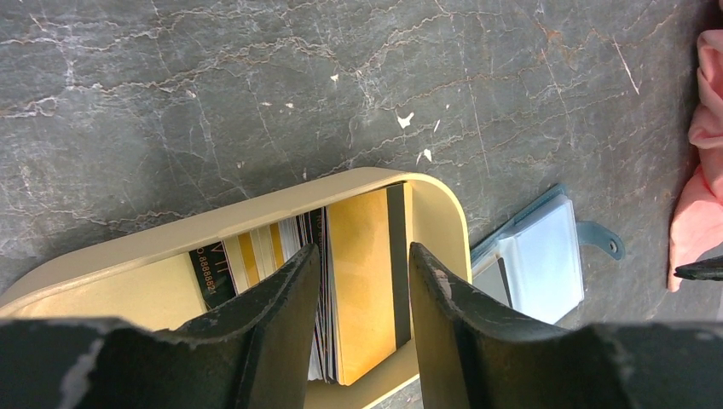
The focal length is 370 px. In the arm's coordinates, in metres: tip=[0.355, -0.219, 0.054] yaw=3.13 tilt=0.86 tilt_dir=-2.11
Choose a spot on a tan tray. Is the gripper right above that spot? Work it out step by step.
Tan tray: at (73, 279)
Spot straight below the gripper: (348, 244)
Error right in the image: about -0.093 m
Error up in the image: about 0.006 m, ignoring height (the point only appears below the landing spot because of the viewpoint)
Image right, in the arm's axes = (cos(yaw), sin(yaw)) = (cos(3.13), sin(3.13)) = (-1.000, 0.012)
Image up, in the arm's axes = (-sin(yaw), cos(yaw)) = (-0.012, -1.000)
Move = error right * image right + error up * image up = -0.093 * (-1.000, 0.012) + 0.006 * (-0.012, -1.000) = (0.093, -0.007) m
New position = tip + move = (0.355, -0.219) + (0.093, -0.007) = (0.448, -0.226) m
Length of the move = sqrt(0.093^2 + (-0.007)^2) = 0.093 m
Lined up (within 0.02 m)? 0.093 >= 0.02, so no
